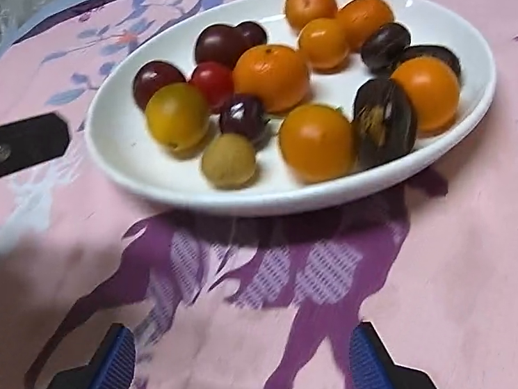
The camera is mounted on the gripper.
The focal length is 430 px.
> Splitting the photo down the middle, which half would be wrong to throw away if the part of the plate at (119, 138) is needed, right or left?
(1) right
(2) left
2
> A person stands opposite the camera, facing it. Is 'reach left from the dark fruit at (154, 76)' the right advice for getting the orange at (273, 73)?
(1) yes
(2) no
1
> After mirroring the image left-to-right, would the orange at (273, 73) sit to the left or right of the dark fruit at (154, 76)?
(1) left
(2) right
1
